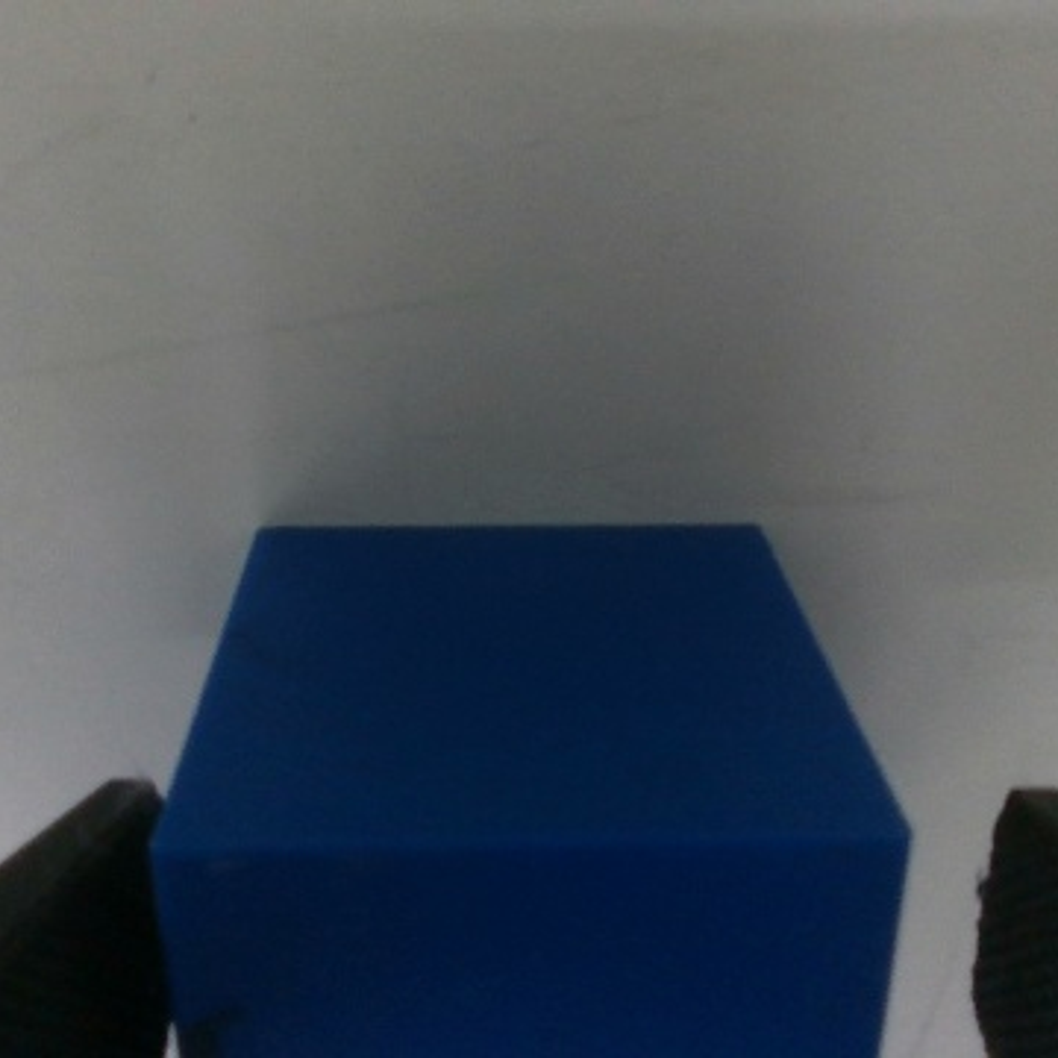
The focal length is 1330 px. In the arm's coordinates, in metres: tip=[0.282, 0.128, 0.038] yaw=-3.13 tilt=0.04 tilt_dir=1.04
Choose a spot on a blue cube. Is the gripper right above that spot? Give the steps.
Blue cube: at (527, 780)
Spot straight below the gripper: (586, 880)
Gap right in the image ≈ -0.006 m
Gap up in the image ≈ 0.017 m
Image right, in the arm's axes = (cos(yaw), sin(yaw)) = (cos(-3.13), sin(-3.13)) = (-1.000, -0.012)
Image up, in the arm's axes = (-sin(yaw), cos(yaw)) = (0.012, -1.000)
Move = gap right × image right + gap up × image up = -0.006 × (-1.000, -0.012) + 0.017 × (0.012, -1.000) = (0.006, -0.017) m
New position = tip + move = (0.282, 0.128) + (0.006, -0.017) = (0.288, 0.111) m
Length of the move = √(0.006² + (-0.017)²) = 0.018 m
Lined up (within 0.02 m)? 0.018 < 0.02, so yes
